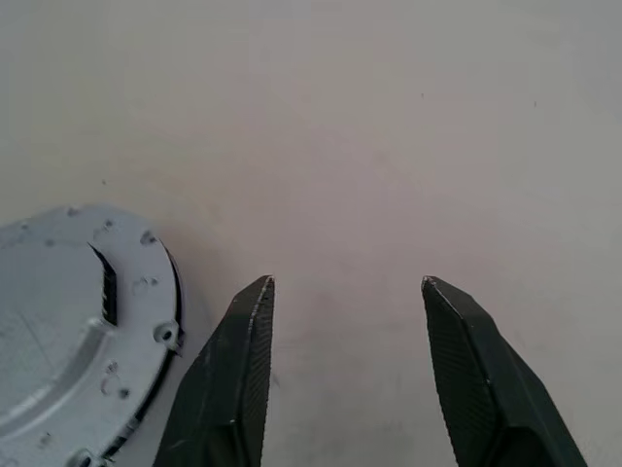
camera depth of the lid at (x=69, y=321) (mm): 112
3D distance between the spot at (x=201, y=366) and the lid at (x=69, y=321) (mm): 68
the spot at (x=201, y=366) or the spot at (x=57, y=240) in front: spot at (x=201, y=366)
